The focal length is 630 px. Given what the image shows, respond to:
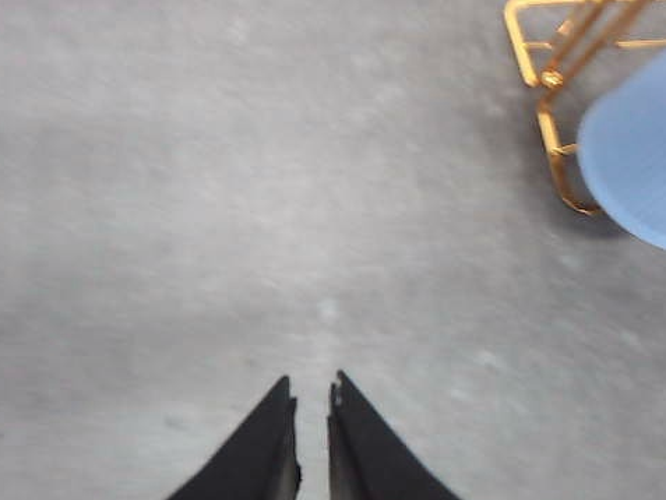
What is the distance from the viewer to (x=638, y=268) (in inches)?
13.06

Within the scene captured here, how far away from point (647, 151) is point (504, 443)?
141mm

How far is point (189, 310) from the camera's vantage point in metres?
0.292

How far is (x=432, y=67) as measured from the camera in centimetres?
35.4

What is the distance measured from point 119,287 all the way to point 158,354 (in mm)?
37

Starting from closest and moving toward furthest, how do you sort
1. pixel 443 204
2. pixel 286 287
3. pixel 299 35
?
pixel 286 287
pixel 443 204
pixel 299 35

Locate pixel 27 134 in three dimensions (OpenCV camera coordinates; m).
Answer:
(-0.150, -0.057, 0.308)

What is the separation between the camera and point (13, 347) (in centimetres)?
27.6

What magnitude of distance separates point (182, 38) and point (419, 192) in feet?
0.497

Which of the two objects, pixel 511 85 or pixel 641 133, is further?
pixel 511 85

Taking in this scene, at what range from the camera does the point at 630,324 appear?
0.321 meters

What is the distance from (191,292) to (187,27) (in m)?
0.149

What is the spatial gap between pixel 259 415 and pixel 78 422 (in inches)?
7.60

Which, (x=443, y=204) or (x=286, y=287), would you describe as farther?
(x=443, y=204)

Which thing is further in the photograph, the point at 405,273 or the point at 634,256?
the point at 634,256

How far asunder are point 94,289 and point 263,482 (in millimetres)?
225

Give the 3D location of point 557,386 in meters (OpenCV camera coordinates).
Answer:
(0.106, 0.064, 0.306)

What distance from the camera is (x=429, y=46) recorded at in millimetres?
358

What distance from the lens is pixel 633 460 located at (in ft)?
0.981

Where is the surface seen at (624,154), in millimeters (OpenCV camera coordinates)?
(124, -41, 275)

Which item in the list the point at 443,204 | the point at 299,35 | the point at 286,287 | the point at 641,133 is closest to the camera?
the point at 641,133

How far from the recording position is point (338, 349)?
0.296 m

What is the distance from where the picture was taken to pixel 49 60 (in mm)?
323
